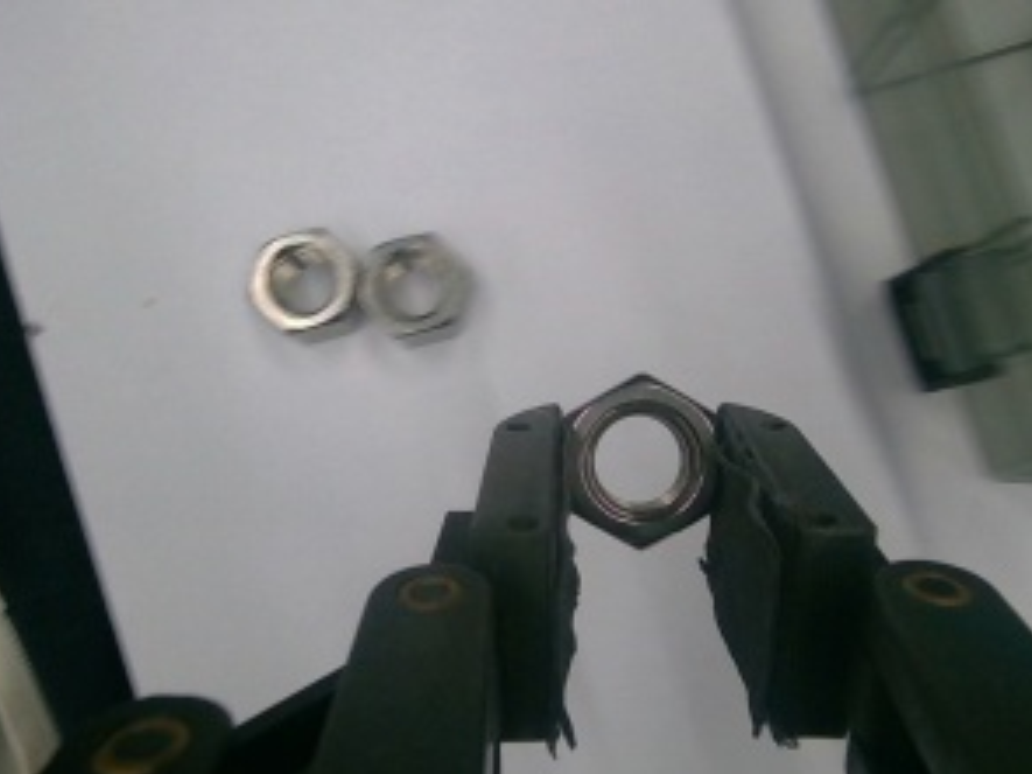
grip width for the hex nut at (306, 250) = 2 cm
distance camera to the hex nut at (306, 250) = 16 cm
